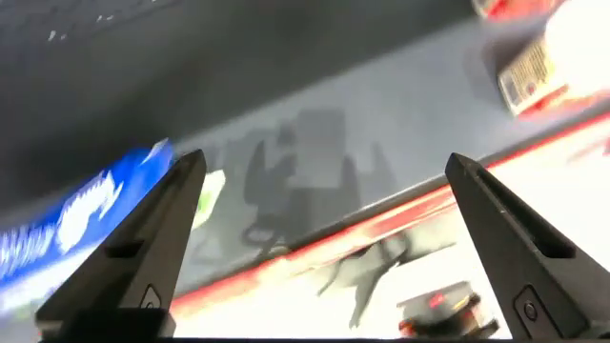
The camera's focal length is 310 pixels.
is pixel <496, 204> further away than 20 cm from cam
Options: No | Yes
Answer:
No
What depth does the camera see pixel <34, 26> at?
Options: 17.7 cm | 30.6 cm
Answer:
30.6 cm
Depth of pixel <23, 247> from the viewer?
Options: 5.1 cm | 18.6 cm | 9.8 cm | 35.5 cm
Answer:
18.6 cm
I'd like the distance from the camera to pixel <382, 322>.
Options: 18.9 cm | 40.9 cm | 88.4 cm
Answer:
88.4 cm
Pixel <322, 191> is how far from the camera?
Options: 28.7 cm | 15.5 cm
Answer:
28.7 cm
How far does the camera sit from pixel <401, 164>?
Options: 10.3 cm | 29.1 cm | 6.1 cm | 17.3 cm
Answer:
29.1 cm
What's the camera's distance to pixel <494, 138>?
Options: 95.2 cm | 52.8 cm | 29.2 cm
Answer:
29.2 cm
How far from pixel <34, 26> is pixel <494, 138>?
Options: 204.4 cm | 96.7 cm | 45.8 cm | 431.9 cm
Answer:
45.8 cm
